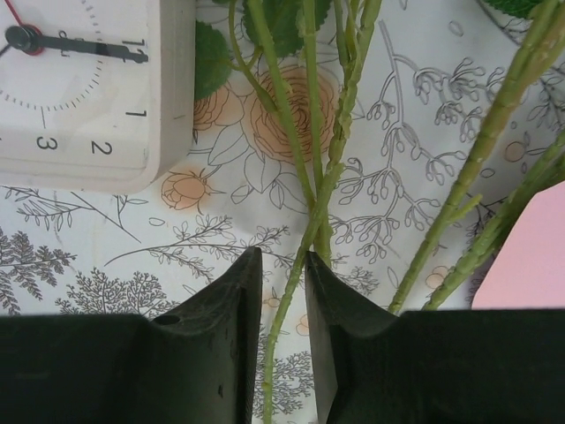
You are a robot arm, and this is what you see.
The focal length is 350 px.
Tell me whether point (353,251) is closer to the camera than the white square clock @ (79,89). No
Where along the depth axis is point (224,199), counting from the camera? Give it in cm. Its depth is about 15.3 cm.
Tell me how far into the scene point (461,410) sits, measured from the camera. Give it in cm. I'd estimate 2.8 cm.
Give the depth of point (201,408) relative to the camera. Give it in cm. Maybe 6.1 cm.
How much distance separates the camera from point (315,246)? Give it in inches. I'd estimate 6.2 in.
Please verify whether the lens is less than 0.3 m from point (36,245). Yes
